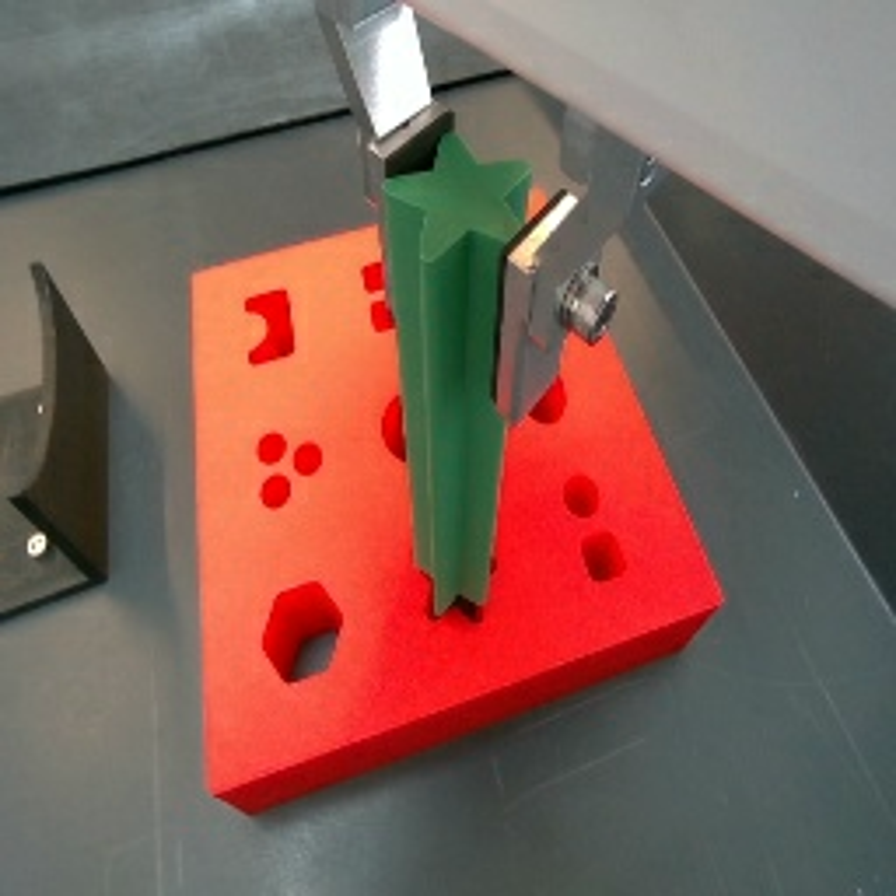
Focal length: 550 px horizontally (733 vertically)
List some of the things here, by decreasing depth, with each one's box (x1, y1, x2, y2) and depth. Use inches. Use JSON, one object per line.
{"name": "red block with holes", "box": [192, 231, 721, 812], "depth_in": 11.1}
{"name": "black plastic bracket", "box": [0, 262, 108, 620], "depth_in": 10.9}

